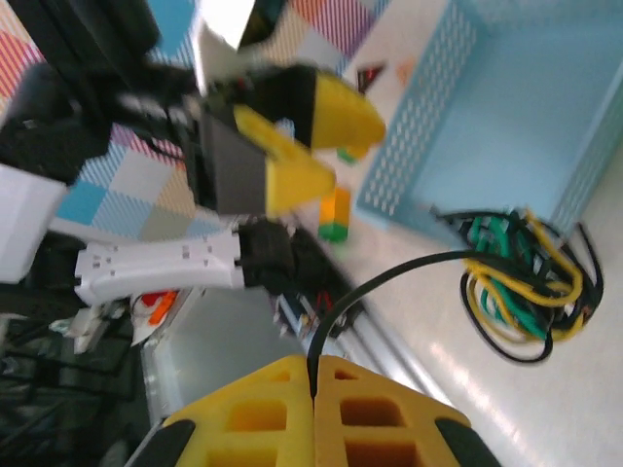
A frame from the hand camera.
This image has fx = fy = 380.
depth reading for point (x=209, y=230): 0.838 meters
point (x=593, y=439) depth: 0.304 meters
point (x=421, y=332) observed depth: 0.439 meters
